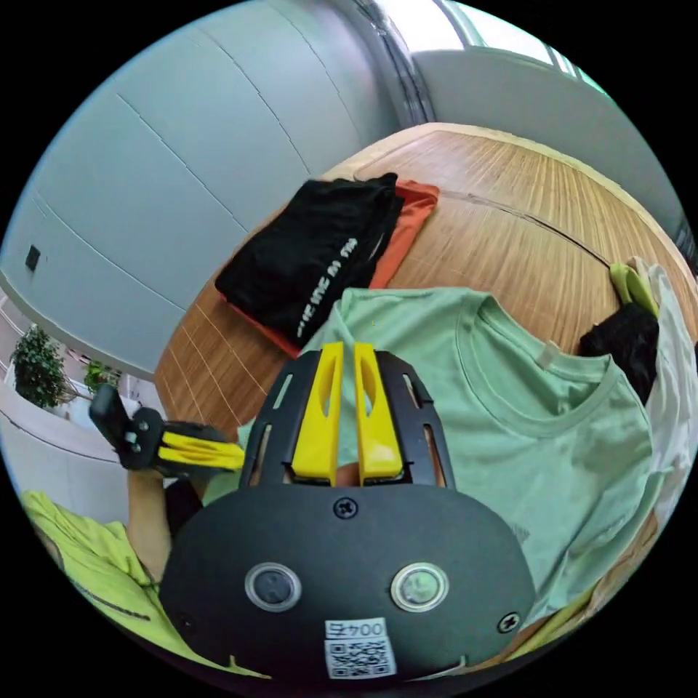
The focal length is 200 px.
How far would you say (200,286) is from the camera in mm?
870

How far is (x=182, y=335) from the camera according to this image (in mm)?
468

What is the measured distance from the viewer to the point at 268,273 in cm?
31.7

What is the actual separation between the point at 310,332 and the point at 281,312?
64 millimetres

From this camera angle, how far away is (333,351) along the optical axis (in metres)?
0.11

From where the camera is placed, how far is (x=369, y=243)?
0.959 ft

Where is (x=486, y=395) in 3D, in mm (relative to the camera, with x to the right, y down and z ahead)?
(155, 44, 199)

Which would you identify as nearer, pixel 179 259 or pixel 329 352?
pixel 329 352

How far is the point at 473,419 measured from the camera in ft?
0.64

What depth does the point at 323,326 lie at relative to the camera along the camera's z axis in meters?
0.28

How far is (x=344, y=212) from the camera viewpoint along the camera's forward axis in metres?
0.31

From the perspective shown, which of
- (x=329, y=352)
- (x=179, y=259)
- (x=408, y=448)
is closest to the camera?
(x=408, y=448)

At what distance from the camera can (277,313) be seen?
301mm

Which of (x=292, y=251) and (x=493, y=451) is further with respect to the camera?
(x=292, y=251)

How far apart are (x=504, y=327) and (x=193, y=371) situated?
0.60 m

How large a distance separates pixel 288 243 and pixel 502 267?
36.1cm

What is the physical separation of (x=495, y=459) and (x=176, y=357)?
71.9cm

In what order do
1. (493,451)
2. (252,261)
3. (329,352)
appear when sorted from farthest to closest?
1. (252,261)
2. (493,451)
3. (329,352)

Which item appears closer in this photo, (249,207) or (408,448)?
(408,448)

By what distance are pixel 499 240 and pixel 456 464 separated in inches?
13.67

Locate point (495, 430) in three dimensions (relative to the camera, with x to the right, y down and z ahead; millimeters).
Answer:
(160, 81, 183)

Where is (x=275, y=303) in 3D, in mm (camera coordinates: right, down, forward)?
(-120, -85, 306)

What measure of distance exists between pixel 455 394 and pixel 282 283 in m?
0.29
